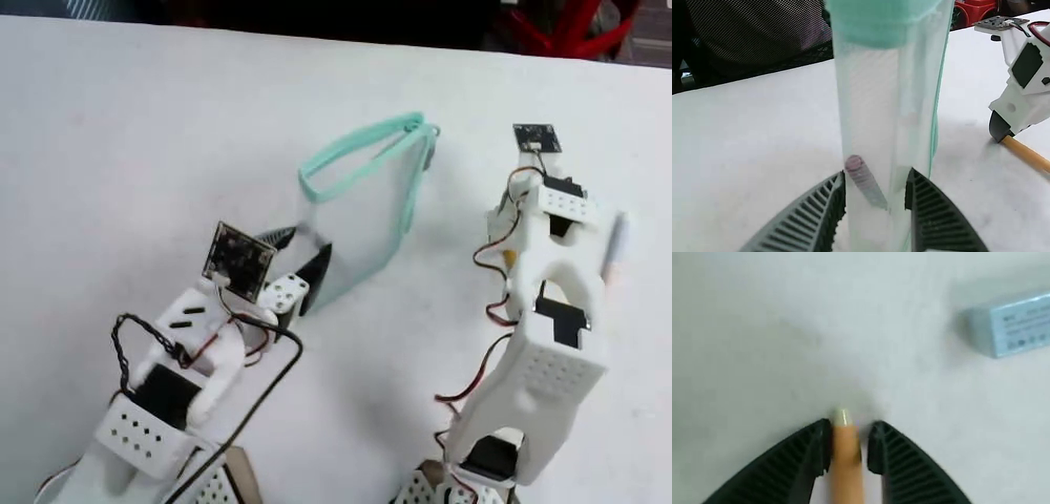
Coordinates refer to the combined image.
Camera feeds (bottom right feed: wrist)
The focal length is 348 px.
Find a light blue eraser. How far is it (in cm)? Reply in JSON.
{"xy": [1034, 319], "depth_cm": 11.2}
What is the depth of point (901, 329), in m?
0.13
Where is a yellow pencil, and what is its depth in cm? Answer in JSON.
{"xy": [848, 500], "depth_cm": 13.6}
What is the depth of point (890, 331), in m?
0.13
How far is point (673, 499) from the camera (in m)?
0.14
